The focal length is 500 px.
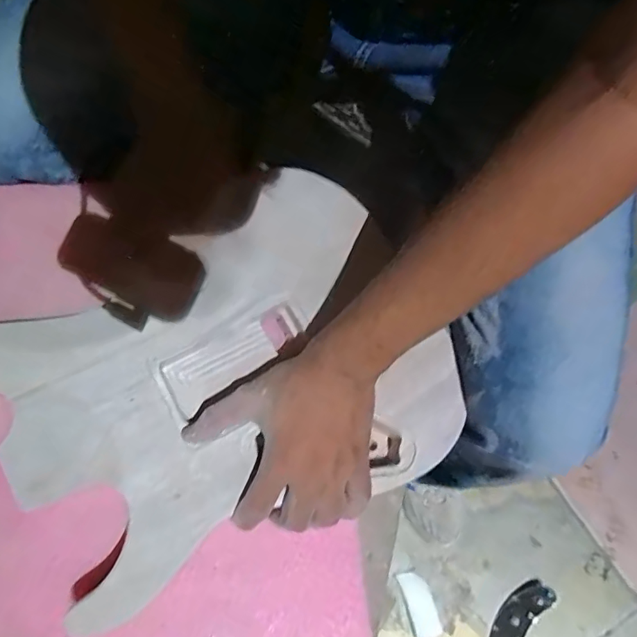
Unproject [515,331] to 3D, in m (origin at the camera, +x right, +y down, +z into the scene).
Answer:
(0.145, 0.011, 0.395)

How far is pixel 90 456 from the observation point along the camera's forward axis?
364mm

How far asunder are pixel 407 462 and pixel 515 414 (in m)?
0.090

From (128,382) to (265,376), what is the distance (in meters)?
0.112

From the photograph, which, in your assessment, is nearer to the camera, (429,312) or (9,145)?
(429,312)

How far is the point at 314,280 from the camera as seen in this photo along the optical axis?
1.476 feet

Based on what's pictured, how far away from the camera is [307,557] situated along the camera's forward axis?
410 mm

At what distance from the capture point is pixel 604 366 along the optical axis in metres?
0.392

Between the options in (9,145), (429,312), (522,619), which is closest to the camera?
(429,312)

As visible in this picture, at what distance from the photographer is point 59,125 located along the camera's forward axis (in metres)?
0.441

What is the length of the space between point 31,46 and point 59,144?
0.079m

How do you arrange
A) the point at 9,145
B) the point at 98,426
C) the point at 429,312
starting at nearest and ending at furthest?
1. the point at 429,312
2. the point at 98,426
3. the point at 9,145

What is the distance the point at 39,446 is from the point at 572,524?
84.2 cm

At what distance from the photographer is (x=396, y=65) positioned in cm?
45.3

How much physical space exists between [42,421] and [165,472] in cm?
10.4

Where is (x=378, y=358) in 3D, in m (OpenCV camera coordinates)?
(0.042, 0.030, 0.366)

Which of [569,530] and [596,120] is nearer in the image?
[596,120]

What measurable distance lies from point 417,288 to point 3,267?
38.4cm

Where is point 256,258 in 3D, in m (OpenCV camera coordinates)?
(-0.057, -0.052, 0.444)

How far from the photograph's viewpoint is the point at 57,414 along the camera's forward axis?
0.367 metres

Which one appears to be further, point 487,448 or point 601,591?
point 601,591

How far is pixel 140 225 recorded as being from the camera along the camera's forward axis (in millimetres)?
485

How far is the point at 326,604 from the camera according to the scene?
0.402 metres
